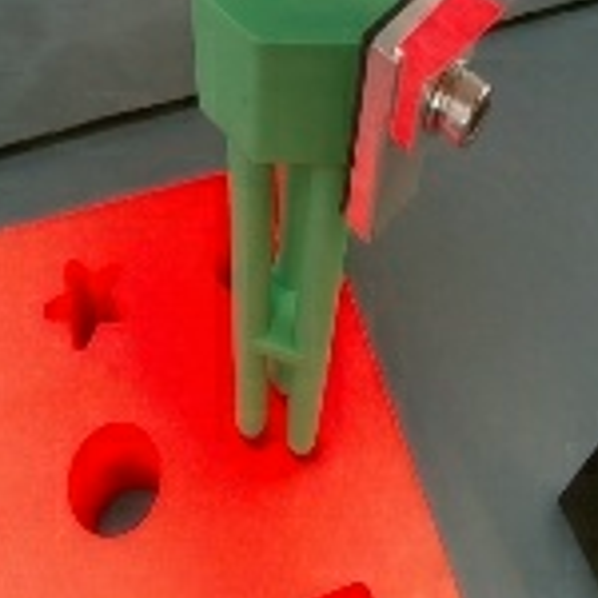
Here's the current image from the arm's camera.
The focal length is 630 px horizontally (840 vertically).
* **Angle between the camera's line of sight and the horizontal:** 56°
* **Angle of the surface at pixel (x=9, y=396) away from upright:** 90°
